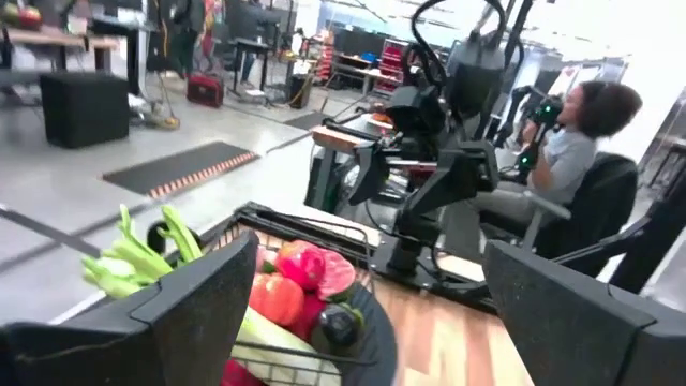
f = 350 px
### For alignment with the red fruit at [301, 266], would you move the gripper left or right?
left

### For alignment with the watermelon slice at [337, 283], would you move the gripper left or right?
left

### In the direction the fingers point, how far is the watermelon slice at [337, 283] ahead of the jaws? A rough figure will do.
0.32 metres

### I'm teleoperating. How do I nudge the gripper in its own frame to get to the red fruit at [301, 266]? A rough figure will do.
0.07 metres to the left, 0.19 metres down, 0.31 metres forward

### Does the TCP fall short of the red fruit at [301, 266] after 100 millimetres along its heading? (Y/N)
Y

